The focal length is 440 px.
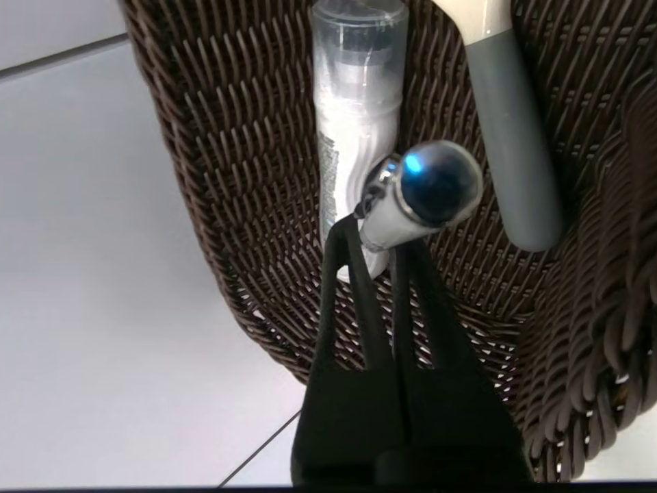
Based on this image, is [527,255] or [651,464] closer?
[527,255]

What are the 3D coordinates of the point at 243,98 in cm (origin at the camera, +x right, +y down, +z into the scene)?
(-3.9, -6.7, 20.2)

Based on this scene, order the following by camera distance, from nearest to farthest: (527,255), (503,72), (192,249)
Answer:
(503,72) < (527,255) < (192,249)

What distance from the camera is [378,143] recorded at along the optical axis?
19.8 centimetres

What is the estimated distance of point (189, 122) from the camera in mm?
193

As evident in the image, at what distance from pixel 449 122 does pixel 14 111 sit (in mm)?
173

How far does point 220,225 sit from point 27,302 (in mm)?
94

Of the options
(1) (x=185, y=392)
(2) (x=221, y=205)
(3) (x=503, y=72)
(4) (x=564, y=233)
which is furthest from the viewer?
(1) (x=185, y=392)

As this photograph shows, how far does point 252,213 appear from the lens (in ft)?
0.802

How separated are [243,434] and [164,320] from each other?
0.633 ft

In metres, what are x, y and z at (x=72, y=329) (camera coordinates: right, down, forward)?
(-0.130, 0.042, 0.227)

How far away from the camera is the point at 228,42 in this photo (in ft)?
0.603

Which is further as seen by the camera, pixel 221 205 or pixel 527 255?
pixel 221 205

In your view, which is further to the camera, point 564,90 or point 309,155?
point 309,155

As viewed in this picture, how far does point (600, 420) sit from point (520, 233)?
0.082 m

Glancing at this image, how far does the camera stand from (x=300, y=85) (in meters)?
0.216

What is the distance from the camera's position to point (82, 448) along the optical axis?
0.272 m

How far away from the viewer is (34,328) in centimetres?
21.2

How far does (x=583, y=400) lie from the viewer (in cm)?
10.7

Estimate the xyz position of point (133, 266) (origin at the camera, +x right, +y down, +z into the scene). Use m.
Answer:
(-0.102, 0.010, 0.234)

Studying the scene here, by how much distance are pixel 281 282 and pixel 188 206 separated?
83 mm

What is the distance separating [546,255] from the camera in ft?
0.644

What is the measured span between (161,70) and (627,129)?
0.168 m
